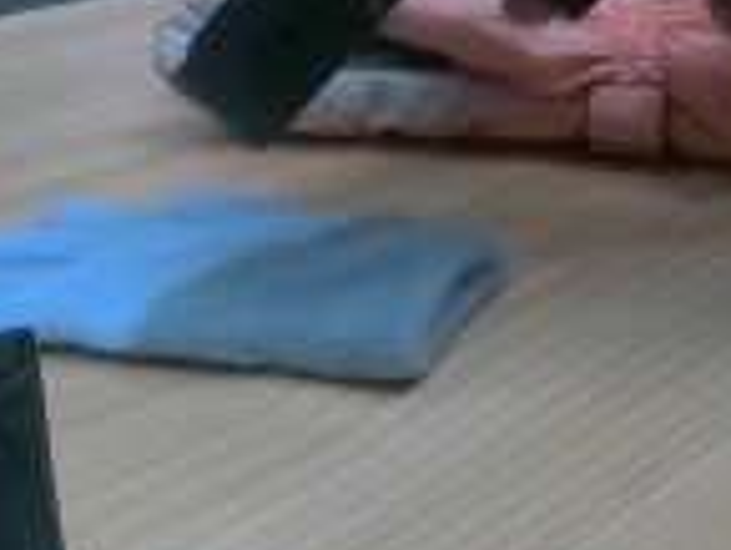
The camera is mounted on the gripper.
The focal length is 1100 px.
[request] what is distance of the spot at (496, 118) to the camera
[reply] Approx. 13.3 inches
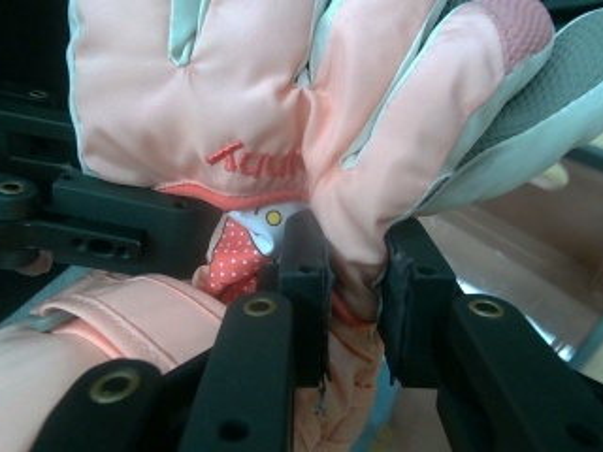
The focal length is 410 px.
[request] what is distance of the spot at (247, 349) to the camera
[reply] Approx. 2.3 inches
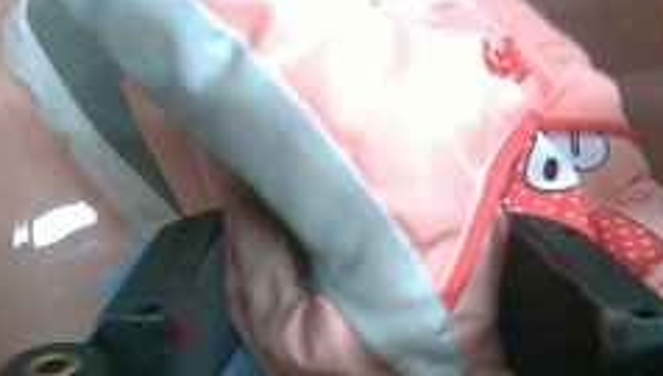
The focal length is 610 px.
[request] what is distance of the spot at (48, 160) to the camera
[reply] Approx. 6.8 inches
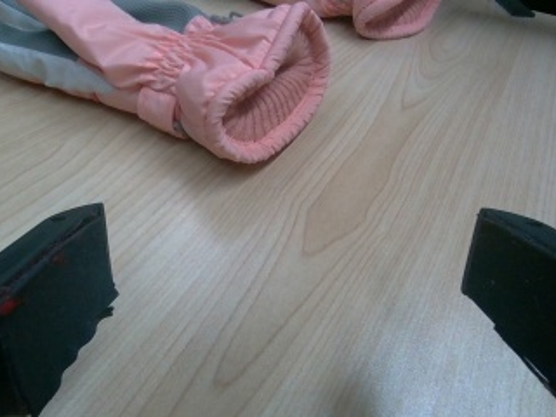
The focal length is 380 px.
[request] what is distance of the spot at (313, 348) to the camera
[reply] Approx. 4.9 inches
